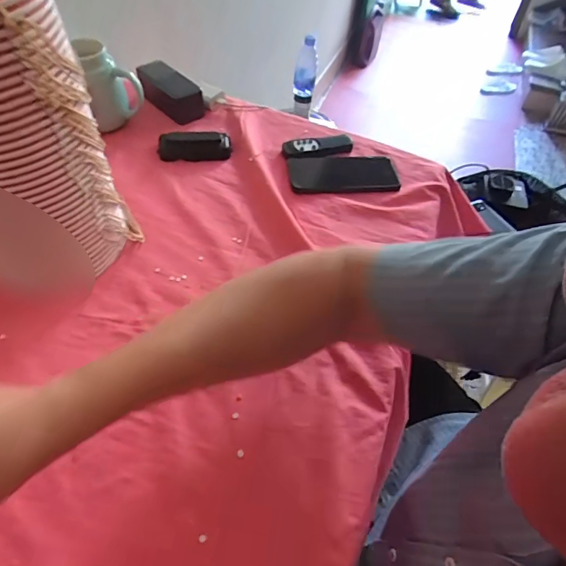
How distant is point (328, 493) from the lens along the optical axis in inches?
14.85

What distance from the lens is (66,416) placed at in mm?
274

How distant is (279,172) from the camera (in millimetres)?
648

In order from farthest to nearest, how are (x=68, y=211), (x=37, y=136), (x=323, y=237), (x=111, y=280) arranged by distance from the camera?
(x=323, y=237) → (x=111, y=280) → (x=68, y=211) → (x=37, y=136)

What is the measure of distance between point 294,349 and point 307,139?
1.453 feet

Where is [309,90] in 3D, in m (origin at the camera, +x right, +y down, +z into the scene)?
(0.083, -0.607, 1.362)

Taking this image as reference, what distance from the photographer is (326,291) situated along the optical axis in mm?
328

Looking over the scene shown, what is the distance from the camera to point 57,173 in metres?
0.399

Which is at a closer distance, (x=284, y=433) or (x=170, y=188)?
(x=284, y=433)

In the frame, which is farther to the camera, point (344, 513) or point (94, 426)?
point (344, 513)

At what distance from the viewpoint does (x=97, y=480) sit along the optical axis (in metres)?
0.368

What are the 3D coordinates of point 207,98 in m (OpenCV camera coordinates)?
(-0.129, -0.316, 0.739)

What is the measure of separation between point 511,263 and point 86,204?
0.395m

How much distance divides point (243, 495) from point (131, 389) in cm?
14.9

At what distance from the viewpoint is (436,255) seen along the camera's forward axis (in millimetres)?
330

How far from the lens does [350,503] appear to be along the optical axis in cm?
37.4

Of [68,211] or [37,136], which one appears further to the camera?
[68,211]

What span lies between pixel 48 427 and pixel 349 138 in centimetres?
60.8

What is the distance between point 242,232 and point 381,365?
0.246m

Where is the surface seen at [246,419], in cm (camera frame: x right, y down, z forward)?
(-3.5, 13.0, 41.3)

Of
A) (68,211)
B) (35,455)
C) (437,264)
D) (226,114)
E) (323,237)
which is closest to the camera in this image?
(35,455)

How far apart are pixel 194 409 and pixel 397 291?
22.2 cm

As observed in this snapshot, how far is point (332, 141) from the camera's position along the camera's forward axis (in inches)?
27.70
